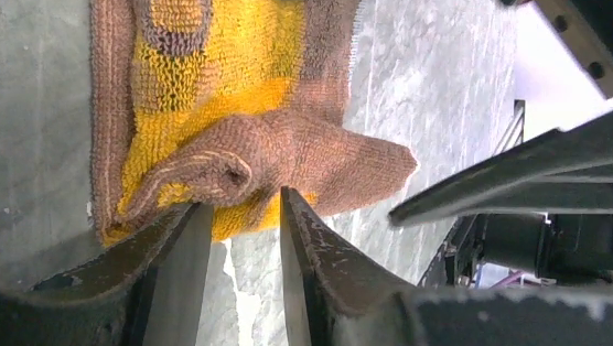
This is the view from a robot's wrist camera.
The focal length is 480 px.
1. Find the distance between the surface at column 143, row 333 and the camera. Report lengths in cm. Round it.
about 7 centimetres
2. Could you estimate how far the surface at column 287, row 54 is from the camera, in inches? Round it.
about 7 inches
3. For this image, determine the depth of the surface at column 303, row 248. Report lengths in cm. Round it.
about 10 centimetres
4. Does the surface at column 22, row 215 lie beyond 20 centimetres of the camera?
no
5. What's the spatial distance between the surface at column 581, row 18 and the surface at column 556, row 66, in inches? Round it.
about 23 inches
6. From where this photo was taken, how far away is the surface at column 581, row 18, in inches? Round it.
about 6 inches
